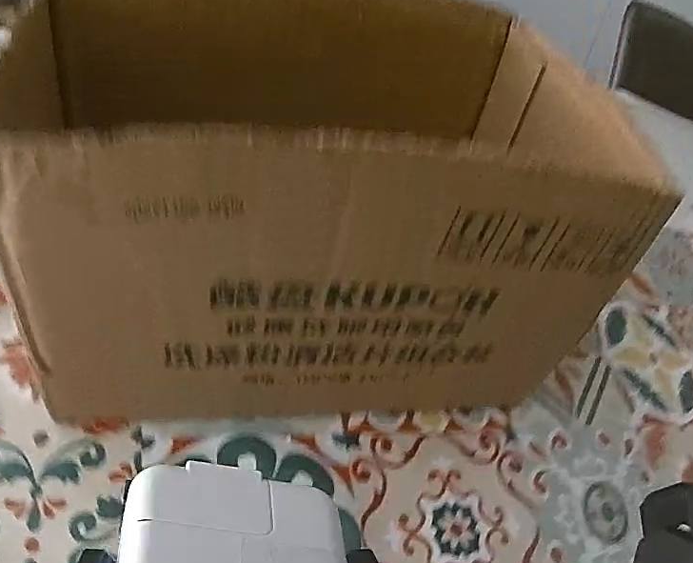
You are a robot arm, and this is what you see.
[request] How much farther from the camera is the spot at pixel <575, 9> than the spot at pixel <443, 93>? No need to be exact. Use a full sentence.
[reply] Relative to the camera, the spot at pixel <575, 9> is deeper than the spot at pixel <443, 93> by 76 cm.
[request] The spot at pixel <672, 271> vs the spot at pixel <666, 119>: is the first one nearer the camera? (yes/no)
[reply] Yes.
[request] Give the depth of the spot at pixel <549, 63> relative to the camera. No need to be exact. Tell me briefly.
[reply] The spot at pixel <549, 63> sits 27 cm from the camera.
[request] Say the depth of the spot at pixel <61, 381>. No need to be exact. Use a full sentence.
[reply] In camera coordinates, the spot at pixel <61, 381> has a depth of 20 cm.
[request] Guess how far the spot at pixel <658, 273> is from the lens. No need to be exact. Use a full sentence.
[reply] From the viewpoint of this photo, the spot at pixel <658, 273> is 43 cm away.
